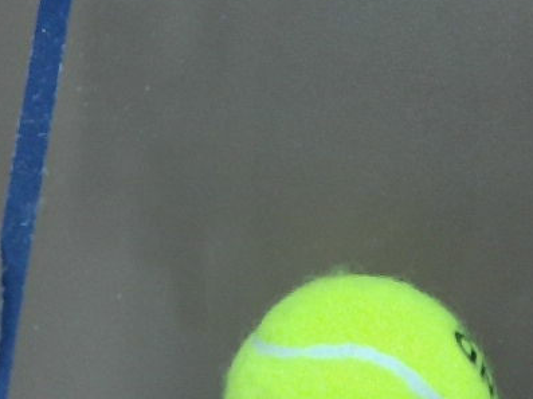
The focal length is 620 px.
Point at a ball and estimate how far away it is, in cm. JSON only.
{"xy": [359, 358], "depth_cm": 13.9}
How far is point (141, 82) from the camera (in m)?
0.20
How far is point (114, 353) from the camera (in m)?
0.19
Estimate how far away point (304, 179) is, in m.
0.19
